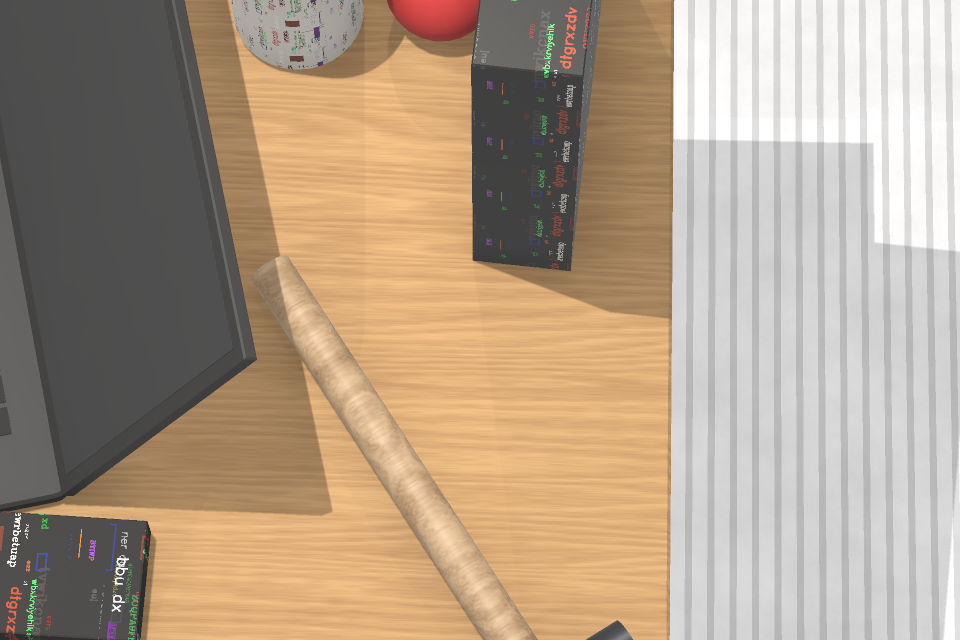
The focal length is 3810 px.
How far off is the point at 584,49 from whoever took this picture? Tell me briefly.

About 1.91 m.

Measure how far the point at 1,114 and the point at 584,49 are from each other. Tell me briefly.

approx 0.44 m

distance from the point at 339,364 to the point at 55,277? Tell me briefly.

Somewhere around 0.17 m.

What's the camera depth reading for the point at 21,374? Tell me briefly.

Close to 2.16 m.

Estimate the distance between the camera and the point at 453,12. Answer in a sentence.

The point at 453,12 sits about 2.18 m away.

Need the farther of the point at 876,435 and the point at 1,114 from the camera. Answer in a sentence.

The point at 876,435 is the farther one.

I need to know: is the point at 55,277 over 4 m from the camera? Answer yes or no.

No

